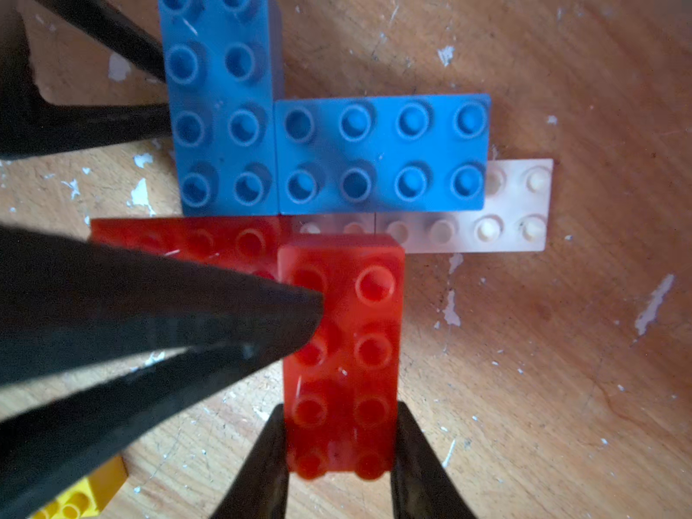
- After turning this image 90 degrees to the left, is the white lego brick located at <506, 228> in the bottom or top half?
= top
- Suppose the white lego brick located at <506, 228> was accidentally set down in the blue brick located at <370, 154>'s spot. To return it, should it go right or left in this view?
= right
